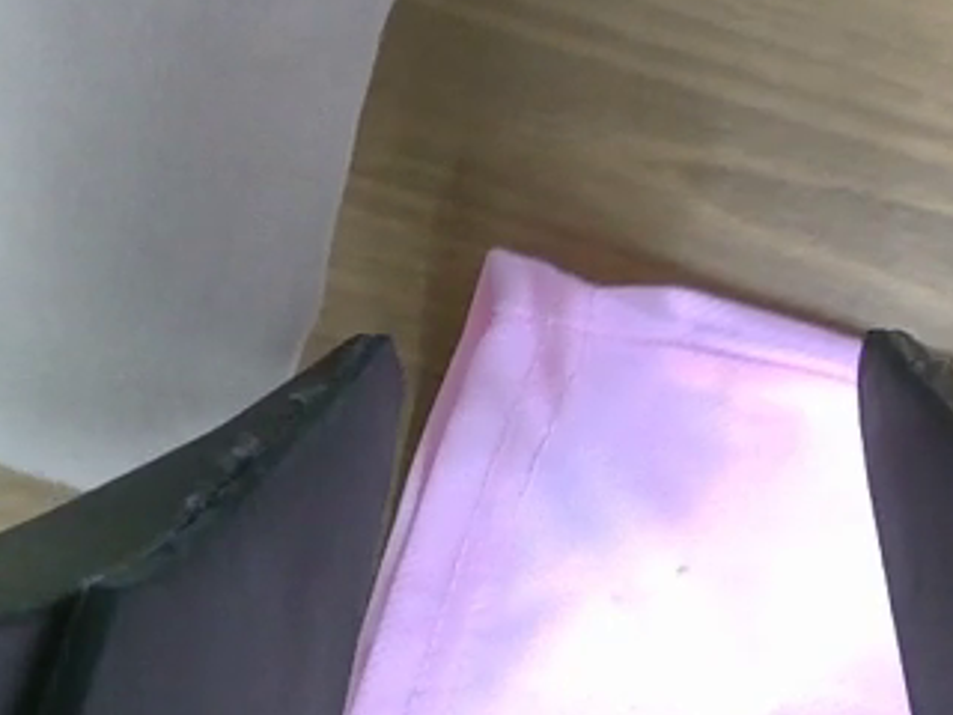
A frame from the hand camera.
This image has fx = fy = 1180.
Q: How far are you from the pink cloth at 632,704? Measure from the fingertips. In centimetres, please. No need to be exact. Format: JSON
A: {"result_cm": 10}
